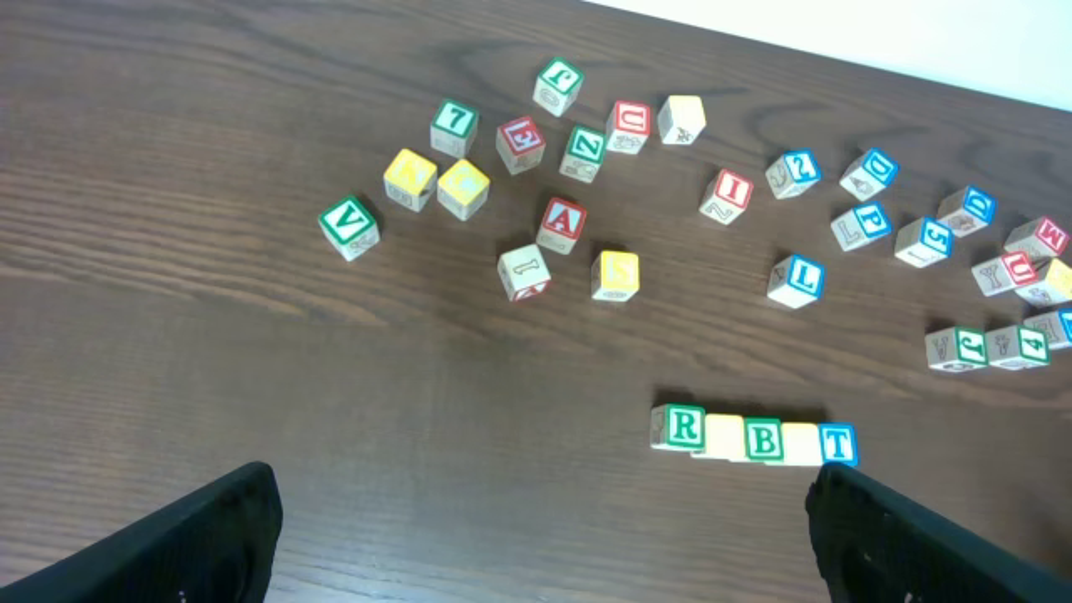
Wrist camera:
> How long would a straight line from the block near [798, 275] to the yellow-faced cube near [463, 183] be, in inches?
10.9
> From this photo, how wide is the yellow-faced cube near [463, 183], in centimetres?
3.9
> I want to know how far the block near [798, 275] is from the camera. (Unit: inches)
17.3
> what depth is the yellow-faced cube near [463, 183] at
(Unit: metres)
0.414
